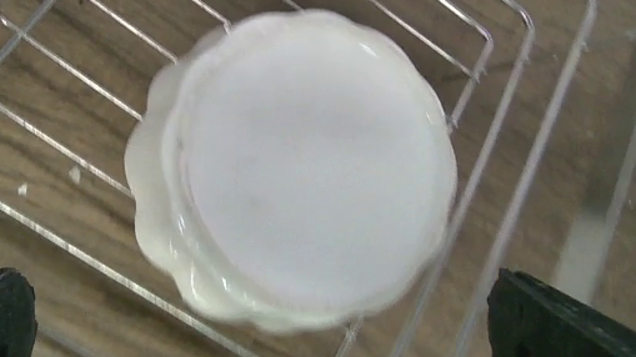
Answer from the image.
The left-right offset of the white dish @ (x=290, y=162) with respect to the end effector is 0.4 in right.
Only counting the approach direction, the white dish @ (x=290, y=162) is forward of the fingertip plane by 3.4 in.
